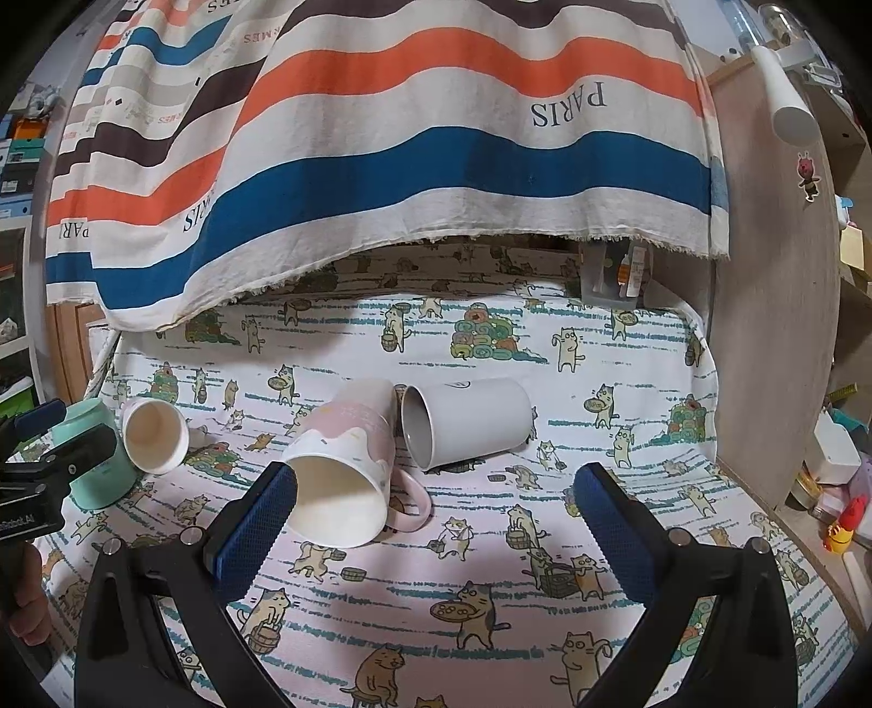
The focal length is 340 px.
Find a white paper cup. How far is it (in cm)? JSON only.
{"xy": [458, 421], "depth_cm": 28.7}
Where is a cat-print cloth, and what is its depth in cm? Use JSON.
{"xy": [501, 603], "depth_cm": 16.3}
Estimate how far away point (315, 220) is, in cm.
28.4
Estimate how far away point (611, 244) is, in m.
0.320
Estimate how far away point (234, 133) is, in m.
0.249
